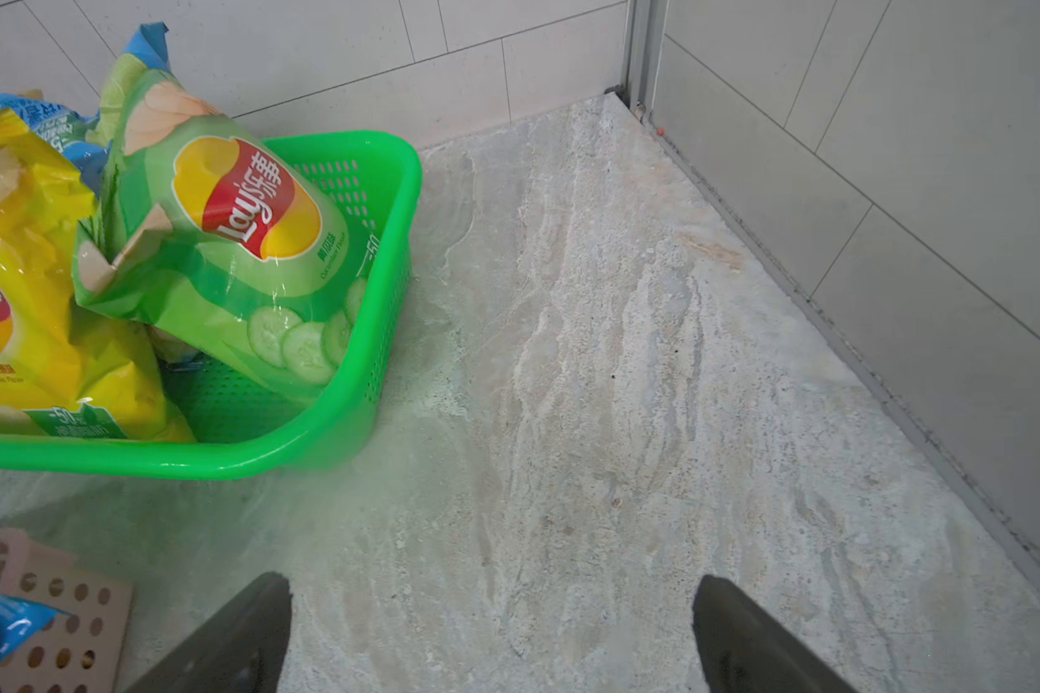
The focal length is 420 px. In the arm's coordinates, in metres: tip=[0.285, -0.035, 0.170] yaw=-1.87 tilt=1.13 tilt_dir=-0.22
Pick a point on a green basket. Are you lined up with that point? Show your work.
Green basket: pixel (389, 168)
Spot straight below the gripper: (546, 653)
Error right in the image ≈ -0.096 m
Error up in the image ≈ 0.296 m
Image right, in the arm's axes = (cos(yaw), sin(yaw)) = (cos(-1.87), sin(-1.87)) = (-0.295, -0.956)
Image up, in the arm's axes = (-sin(yaw), cos(yaw)) = (0.956, -0.295)
Move = error right × image right + error up × image up = -0.096 × (-0.295, -0.956) + 0.296 × (0.956, -0.295) = (0.311, 0.004) m
New position = tip + move = (0.285, -0.035) + (0.311, 0.004) = (0.596, -0.031) m
Distance to move = √(0.311² + 0.004²) = 0.311 m
Lined up (within 0.02 m)? 0.311 ≥ 0.02, so no
